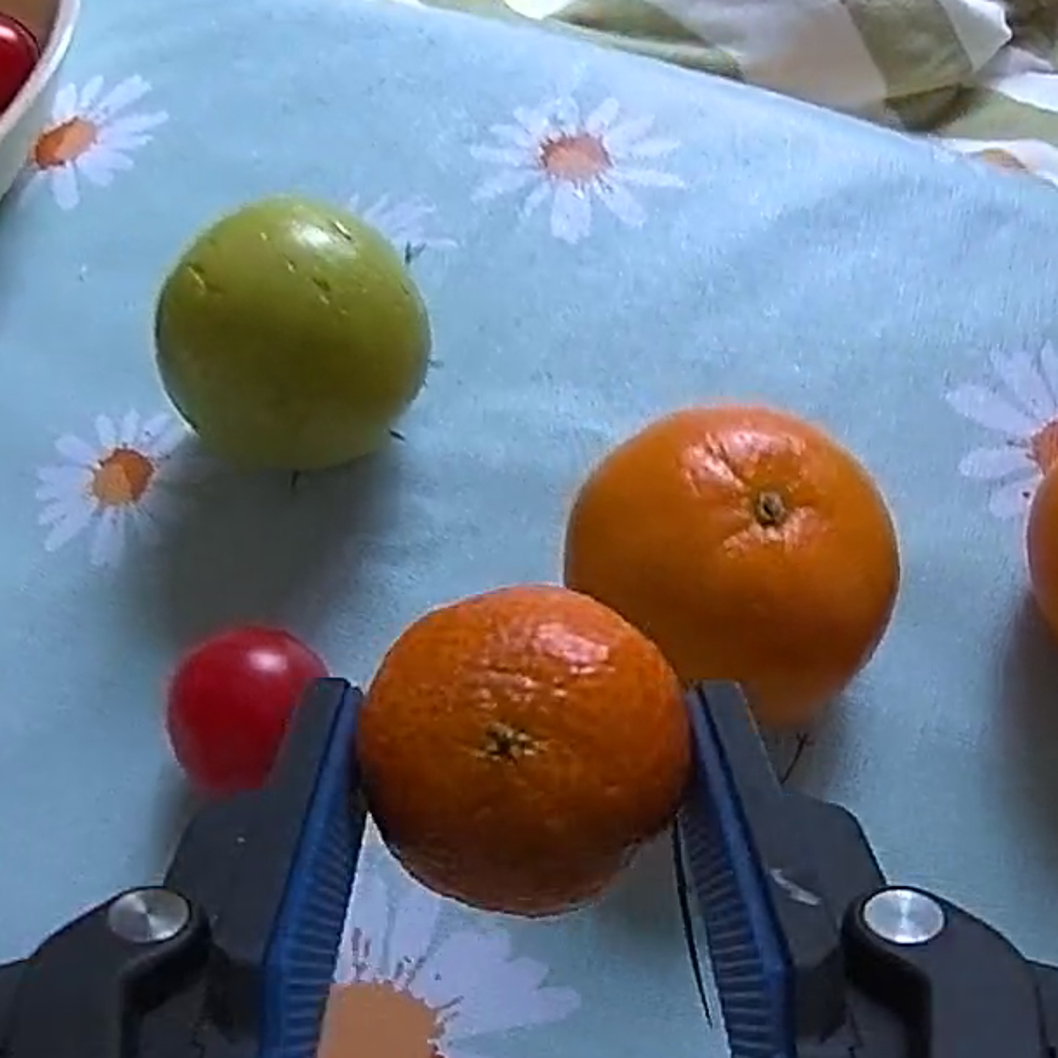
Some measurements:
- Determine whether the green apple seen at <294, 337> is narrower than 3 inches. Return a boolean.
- true
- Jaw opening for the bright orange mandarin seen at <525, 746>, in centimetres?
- approx. 3.4 centimetres
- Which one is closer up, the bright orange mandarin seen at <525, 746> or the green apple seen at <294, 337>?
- the bright orange mandarin
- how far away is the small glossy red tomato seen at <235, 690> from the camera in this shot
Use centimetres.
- approx. 17.4 centimetres
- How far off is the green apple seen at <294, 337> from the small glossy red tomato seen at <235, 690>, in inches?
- approx. 2.5 inches
